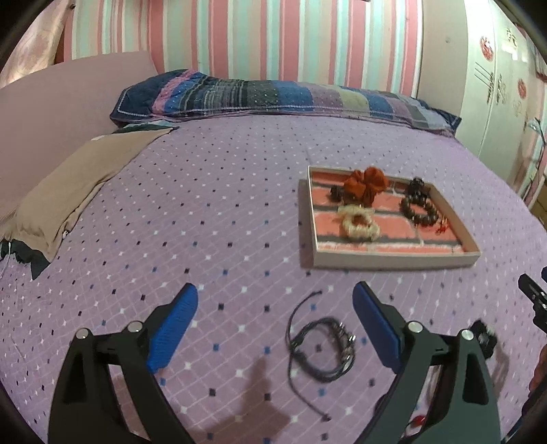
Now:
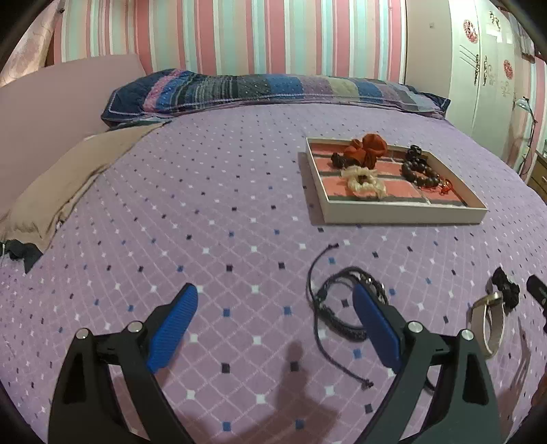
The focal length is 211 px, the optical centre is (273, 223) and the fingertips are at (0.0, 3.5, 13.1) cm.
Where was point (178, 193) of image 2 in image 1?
[179, 219]
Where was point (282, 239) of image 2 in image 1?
[271, 282]
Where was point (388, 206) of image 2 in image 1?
[378, 253]
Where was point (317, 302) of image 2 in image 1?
[293, 346]
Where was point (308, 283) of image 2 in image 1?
[288, 327]
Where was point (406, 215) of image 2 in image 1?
[395, 261]
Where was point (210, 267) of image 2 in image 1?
[204, 305]
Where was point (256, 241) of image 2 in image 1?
[247, 282]
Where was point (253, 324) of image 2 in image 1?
[237, 359]
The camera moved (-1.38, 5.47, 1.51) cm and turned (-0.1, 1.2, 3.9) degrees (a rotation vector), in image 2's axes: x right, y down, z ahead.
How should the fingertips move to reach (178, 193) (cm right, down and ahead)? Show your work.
Same point in image 1: (179, 219)
Lens distortion: too large to triangulate
Depth ≈ 32.6 cm
Right of the camera ≈ -16.0 cm
Down from the camera ≈ -5.1 cm
Offset = (right, down, depth) - fingertips = (-16.0, -5.1, 32.6) - (0.0, 3.5, 13.1) = (-16.0, -8.6, 19.5) cm
Between the fingers? no
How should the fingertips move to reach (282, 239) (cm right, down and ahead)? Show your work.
Same point in image 1: (271, 282)
Lens distortion: small
Corrected for the turn = (271, 282) rotated by (0.1, -1.2, -3.9) degrees = (271, 282)
Parallax in y = 282 - 239 = 43 px
Pixels from centre = 282 - 223 = 59 px
Depth = (focal length · move down - pixels from centre · move ahead) / parallax = (211 · 5.47 - 59 · 1.51) / 43 = (1154.17 - 89.09) / 43 = 1065.08 / 43 = 24.8 cm
Right of the camera = (x - centre x) · depth / focal length = (282 - 273) · 24.8 / 211 = 1.1 cm
Down from the camera = (y - centre y) · depth / focal length = (239 - 223) · 24.8 / 211 = 1.9 cm
Offset = (right, down, depth) - fingertips = (1.1, 1.9, 24.8) - (0.0, 3.5, 13.1) = (1.1, -1.6, 11.7) cm
Between the fingers? no
